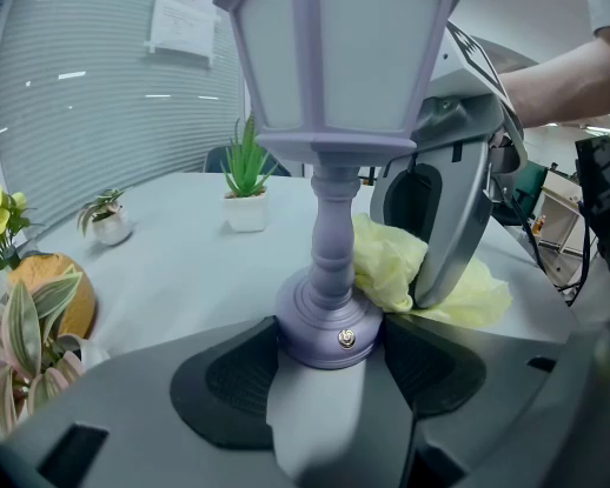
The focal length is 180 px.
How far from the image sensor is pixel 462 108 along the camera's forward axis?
5.9cm

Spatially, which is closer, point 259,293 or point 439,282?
point 439,282

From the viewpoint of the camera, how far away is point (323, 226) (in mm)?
75

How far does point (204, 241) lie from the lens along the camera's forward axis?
0.21 metres

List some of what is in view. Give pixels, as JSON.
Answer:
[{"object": "lilac lantern-shaped lamp", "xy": [345, 44]}]

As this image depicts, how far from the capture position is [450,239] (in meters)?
0.07

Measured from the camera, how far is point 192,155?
708 millimetres

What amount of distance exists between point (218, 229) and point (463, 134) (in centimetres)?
26.3

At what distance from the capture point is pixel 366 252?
0.292 ft

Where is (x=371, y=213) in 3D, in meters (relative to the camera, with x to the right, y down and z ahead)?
(0.057, -0.026, 0.144)

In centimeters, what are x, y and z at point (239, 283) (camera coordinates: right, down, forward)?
(-5.6, 3.5, 15.1)

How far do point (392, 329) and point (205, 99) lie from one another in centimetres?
106.4

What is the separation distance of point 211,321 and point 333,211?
0.389ft

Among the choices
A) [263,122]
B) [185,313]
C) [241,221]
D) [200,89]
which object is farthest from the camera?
[200,89]

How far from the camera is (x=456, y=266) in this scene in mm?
75

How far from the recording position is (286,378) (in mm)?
91

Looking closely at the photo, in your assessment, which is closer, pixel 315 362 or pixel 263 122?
pixel 263 122

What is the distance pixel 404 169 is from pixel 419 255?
72 mm
